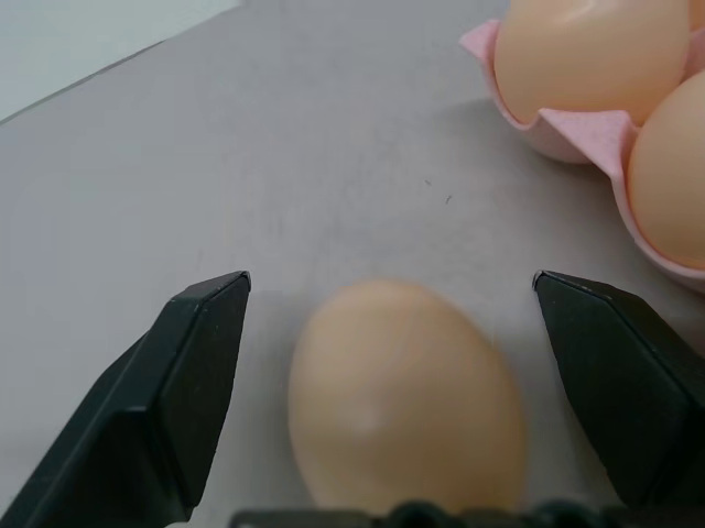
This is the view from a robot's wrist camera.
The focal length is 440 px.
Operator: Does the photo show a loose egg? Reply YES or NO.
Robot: YES
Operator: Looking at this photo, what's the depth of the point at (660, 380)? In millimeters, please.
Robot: 62
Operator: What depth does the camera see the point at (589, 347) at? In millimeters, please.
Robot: 79
